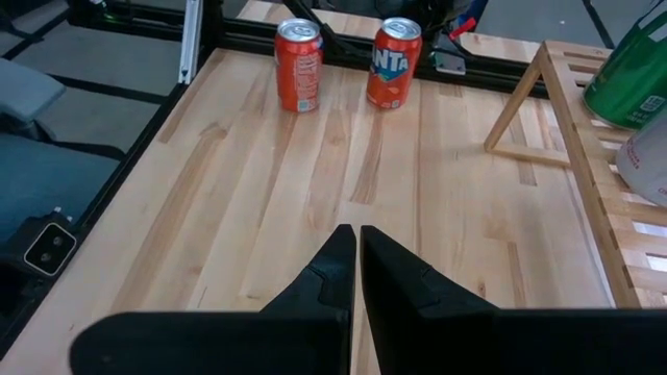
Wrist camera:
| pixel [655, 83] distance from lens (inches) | 10 |
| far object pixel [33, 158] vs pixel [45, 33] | pixel [45, 33] |
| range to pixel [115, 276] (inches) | 14 |
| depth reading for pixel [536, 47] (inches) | 27 |
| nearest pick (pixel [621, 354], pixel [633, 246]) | pixel [621, 354] |
